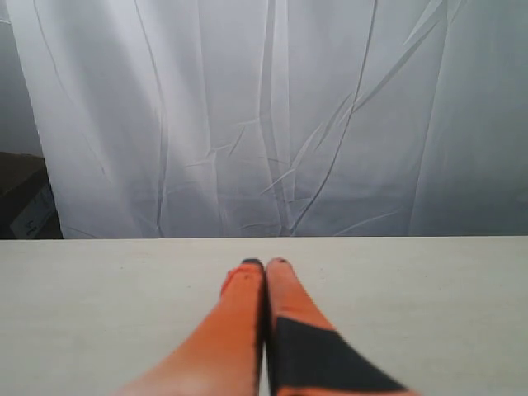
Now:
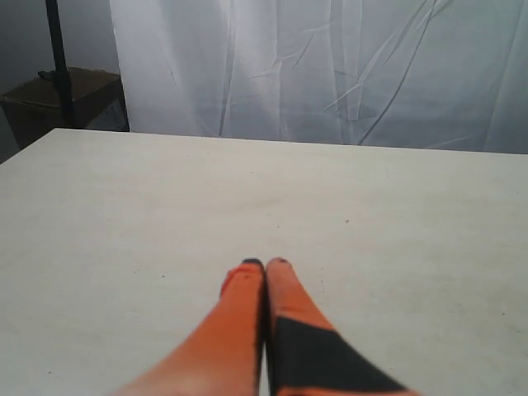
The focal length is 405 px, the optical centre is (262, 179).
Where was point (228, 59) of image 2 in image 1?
[162, 152]
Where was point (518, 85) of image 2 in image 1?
[436, 166]
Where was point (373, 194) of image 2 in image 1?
hidden
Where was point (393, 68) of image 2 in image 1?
[322, 155]
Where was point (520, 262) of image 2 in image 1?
[443, 385]
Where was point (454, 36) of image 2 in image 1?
[376, 127]
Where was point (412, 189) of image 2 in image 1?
[344, 294]
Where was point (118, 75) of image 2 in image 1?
[47, 159]
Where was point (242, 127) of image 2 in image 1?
[181, 214]
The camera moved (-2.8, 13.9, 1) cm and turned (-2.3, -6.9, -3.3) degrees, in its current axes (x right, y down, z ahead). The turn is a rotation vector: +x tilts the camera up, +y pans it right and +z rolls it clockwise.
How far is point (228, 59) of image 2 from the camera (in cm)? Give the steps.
Match in image 1: (162, 152)
Lens distortion: small
Corrected for the turn = (162, 152) rotated by (2.3, 6.9, 3.3) degrees = (214, 132)
Parallax in y = 132 - 59 = 73 px
Pixels from centre = 132 - 179 = -47 px
Depth = (focal length * move down - pixels from centre * move ahead) / parallax = (405 * 13.9 - (-47) * 1) / 73 = (5629.5 - (-47)) / 73 = 5676.5 / 73 = 77.8 cm
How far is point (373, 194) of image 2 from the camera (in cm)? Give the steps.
Match in image 1: hidden, so can't triangulate
Depth by eye: about 55.6 cm
